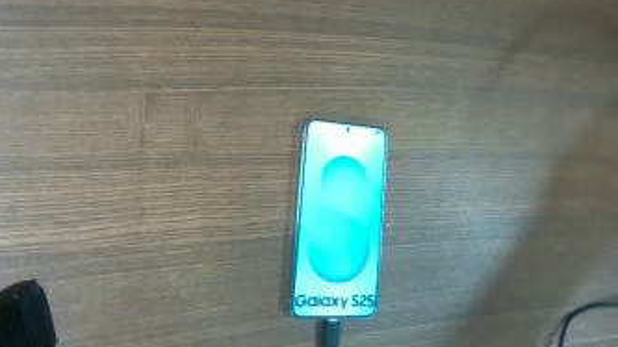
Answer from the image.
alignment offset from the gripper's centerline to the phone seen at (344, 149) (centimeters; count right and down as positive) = (-0.6, 16.4)
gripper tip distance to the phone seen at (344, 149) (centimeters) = 36.8
